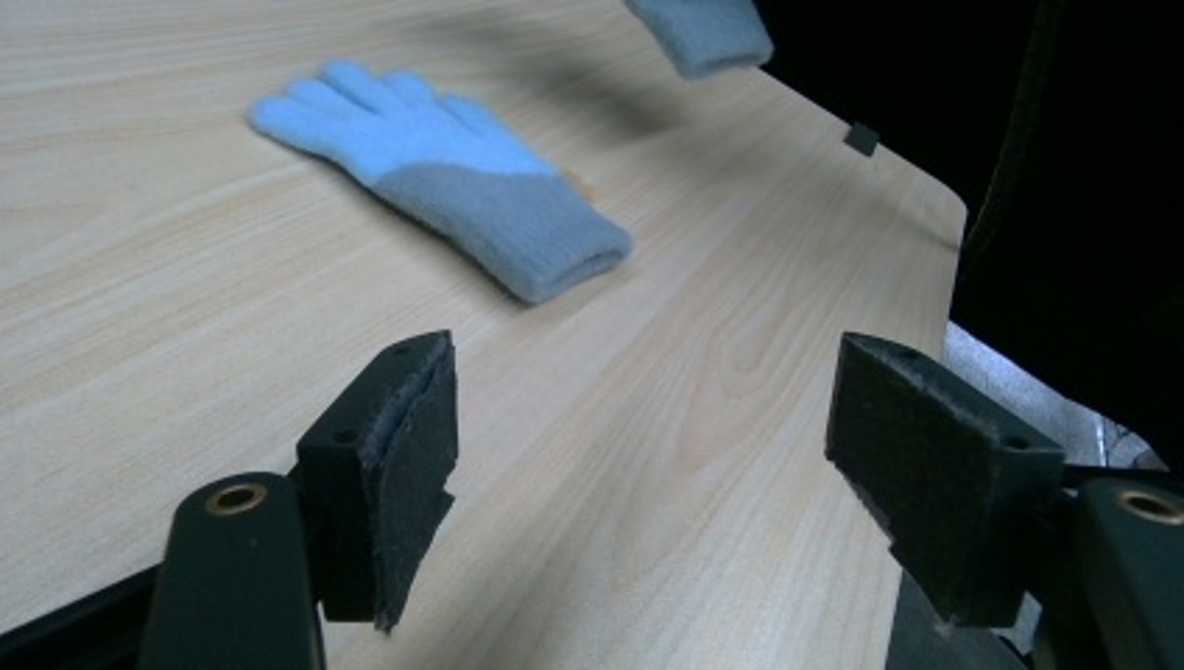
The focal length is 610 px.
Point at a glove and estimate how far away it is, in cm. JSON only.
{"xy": [425, 146], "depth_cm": 21.2}
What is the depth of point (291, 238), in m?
0.18
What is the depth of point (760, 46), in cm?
25.9
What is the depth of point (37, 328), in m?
0.14
